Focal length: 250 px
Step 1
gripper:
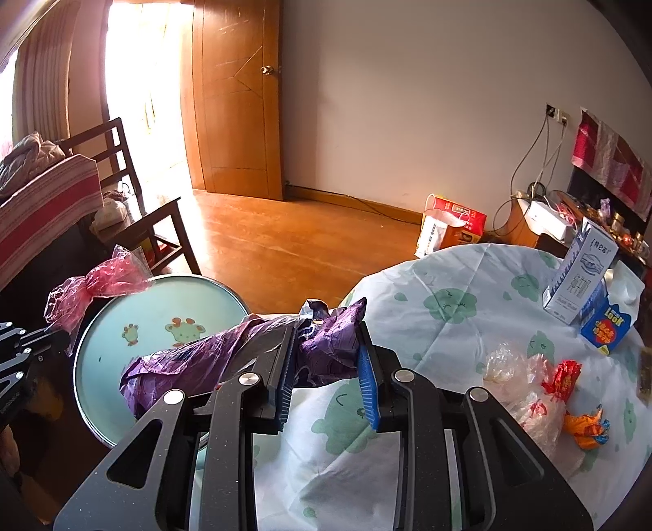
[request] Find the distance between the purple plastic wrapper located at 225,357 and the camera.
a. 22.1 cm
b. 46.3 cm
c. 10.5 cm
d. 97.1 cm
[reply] c
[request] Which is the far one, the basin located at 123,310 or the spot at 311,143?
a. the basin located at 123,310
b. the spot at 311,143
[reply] b
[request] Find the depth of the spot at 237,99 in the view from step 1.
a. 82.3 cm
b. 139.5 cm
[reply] b
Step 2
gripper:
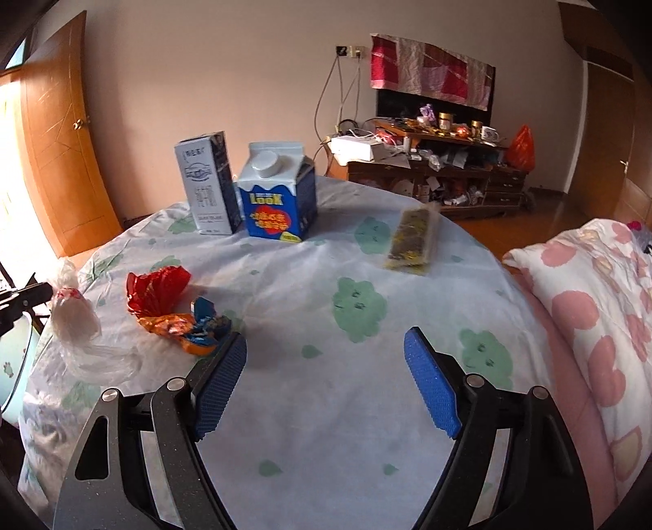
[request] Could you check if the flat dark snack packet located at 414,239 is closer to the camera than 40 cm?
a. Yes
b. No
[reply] a
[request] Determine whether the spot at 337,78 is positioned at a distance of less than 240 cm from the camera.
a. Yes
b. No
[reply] a
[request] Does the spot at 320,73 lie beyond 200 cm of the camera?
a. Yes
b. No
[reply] b
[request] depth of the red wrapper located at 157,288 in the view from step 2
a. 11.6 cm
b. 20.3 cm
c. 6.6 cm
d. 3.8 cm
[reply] b
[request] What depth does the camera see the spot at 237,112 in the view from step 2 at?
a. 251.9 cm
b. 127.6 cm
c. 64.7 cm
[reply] b
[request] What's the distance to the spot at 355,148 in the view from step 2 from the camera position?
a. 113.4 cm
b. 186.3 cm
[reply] a
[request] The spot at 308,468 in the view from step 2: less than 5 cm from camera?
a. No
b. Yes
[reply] a
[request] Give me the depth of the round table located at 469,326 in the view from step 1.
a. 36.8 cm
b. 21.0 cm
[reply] b
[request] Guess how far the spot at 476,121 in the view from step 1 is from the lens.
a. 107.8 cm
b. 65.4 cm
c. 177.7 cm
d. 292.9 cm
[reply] a
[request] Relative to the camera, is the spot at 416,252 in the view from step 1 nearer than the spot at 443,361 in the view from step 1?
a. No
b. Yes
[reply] a
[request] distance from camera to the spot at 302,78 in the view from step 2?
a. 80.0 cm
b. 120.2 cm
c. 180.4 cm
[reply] b
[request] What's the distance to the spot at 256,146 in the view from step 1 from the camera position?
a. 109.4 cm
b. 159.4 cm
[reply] b
